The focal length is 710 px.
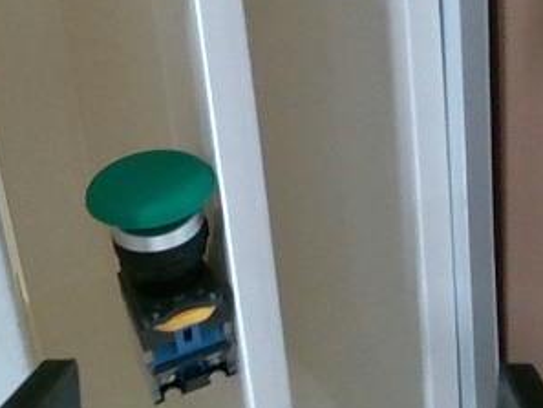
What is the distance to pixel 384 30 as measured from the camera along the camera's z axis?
22.5cm

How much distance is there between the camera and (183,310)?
22.8 cm

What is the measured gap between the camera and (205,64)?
18.7 centimetres

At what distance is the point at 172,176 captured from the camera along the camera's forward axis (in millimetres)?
220

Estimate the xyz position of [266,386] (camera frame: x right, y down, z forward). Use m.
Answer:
(-0.001, 0.056, 0.226)

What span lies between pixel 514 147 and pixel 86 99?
31.2 cm

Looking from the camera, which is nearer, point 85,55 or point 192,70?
point 192,70

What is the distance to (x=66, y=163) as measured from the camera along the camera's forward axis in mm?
491

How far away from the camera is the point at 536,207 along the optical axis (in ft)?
0.709

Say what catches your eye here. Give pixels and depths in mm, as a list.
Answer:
- green-capped button (152, 191): 217 mm

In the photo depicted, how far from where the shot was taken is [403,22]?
0.214 meters

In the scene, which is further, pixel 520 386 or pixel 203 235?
pixel 203 235

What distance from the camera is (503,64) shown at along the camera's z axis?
8.43 inches

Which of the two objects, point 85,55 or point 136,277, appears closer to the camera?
point 136,277

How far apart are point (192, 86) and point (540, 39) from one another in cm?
10.2

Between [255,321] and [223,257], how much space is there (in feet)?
0.070

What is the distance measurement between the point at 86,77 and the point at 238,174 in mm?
275

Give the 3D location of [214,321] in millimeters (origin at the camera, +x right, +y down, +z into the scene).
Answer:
(-18, 37, 235)
